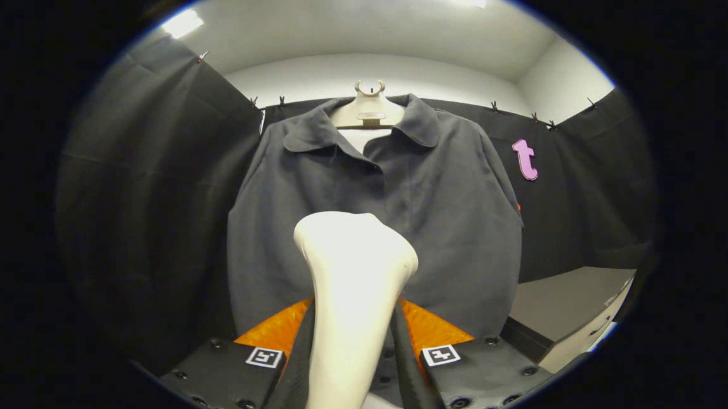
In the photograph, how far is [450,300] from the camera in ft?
0.800

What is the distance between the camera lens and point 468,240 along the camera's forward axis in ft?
0.875

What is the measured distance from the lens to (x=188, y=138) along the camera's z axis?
58.0 cm

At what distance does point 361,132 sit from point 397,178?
11.7 cm

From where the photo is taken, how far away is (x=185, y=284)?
0.502 meters

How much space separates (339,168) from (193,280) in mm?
787

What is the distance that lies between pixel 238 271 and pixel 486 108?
63.67 inches

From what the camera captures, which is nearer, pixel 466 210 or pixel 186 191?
pixel 466 210

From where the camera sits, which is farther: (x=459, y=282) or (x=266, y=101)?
(x=266, y=101)

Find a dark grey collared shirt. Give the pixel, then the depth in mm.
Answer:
(388, 200), 290 mm

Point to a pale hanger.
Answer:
(367, 108)

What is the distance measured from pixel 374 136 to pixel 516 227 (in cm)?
28.1

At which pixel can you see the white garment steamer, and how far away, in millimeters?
(353, 283), 118 millimeters

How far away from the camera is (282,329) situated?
0.085 m

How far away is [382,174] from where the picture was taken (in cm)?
29.2

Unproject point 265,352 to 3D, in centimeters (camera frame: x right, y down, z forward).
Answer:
(-3.9, 6.8, 5.5)

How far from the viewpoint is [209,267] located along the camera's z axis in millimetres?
669

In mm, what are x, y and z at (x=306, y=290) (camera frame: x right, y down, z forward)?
(-79, 135, 256)

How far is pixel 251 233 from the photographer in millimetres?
268

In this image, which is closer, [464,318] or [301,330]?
[301,330]
